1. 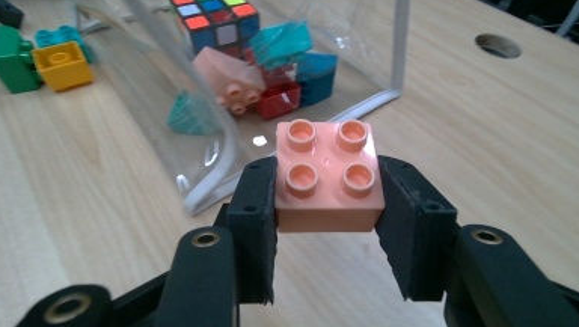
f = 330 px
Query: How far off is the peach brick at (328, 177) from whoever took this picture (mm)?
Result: 99
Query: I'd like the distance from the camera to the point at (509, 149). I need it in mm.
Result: 251
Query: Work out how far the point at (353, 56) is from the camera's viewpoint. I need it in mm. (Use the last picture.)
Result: 320
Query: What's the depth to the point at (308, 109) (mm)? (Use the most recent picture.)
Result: 267
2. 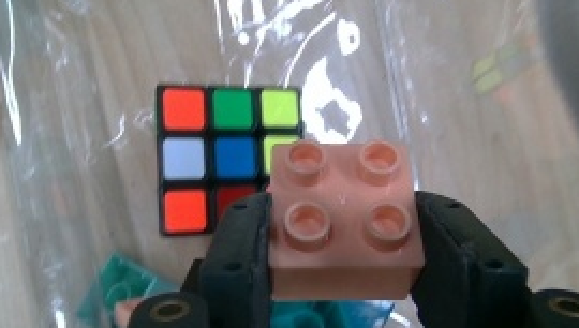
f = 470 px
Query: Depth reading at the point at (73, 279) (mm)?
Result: 207
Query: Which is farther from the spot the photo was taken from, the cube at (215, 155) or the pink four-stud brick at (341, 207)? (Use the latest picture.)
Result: cube
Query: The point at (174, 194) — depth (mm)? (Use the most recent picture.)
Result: 168
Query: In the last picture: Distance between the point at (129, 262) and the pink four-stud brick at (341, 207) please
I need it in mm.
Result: 130
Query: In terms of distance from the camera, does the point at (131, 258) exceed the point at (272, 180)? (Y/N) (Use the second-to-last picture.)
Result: Y
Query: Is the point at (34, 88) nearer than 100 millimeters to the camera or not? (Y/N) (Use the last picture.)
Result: N
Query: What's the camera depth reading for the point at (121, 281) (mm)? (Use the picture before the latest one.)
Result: 177
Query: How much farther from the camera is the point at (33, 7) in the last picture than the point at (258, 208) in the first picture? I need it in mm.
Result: 144
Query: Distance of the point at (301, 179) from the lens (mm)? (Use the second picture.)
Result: 105
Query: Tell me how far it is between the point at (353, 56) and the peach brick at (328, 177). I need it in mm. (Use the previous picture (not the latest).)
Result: 252
